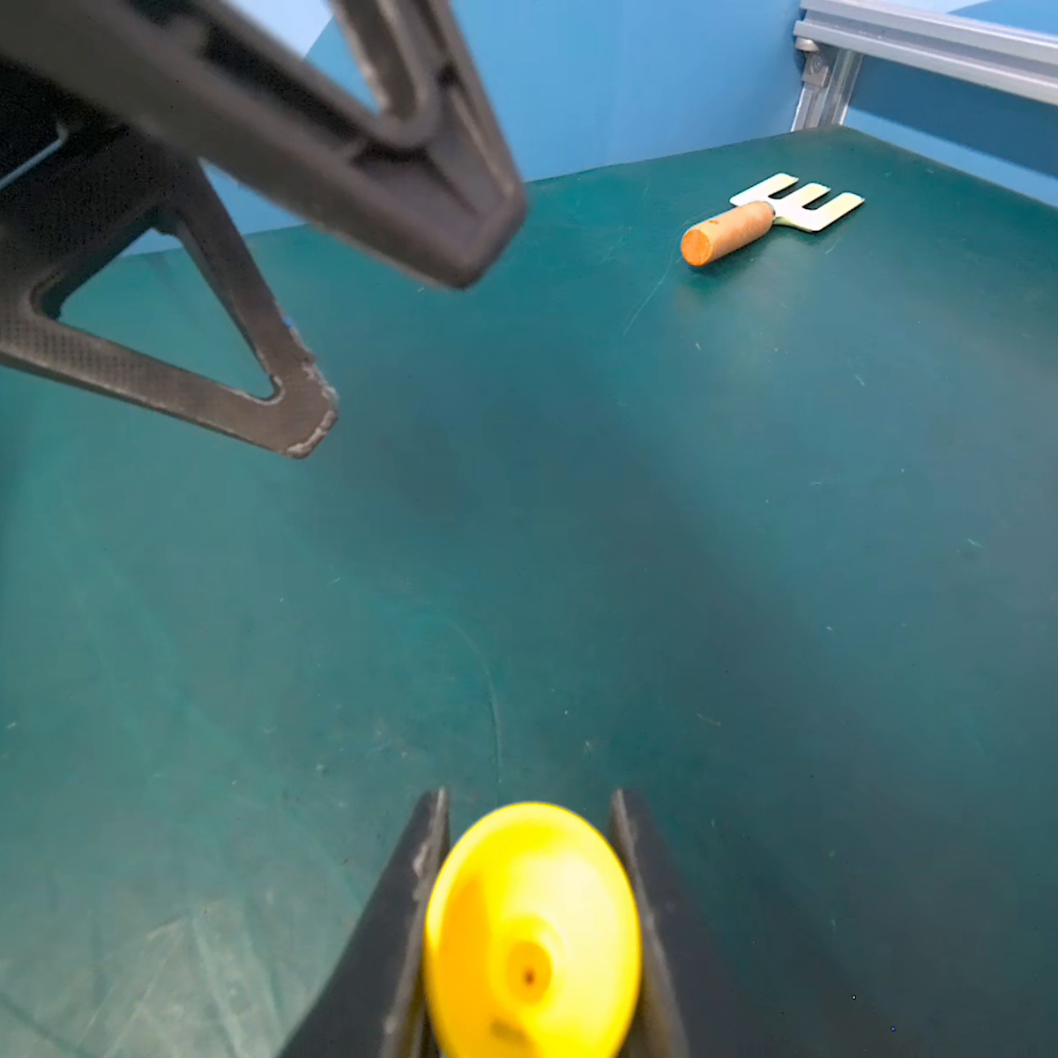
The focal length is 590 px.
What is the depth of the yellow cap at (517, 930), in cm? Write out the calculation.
Actual size ≈ 2.6 cm
Opposite edges: (425, 930), (638, 930)
Size in the image = 638 - 425 = 213 px
Distance = focal length · actual size / size in the image = 590 · 2.6 / 213 = 7.2 cm
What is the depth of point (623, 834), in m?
0.087
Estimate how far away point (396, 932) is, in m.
0.073
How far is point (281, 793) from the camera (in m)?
0.169
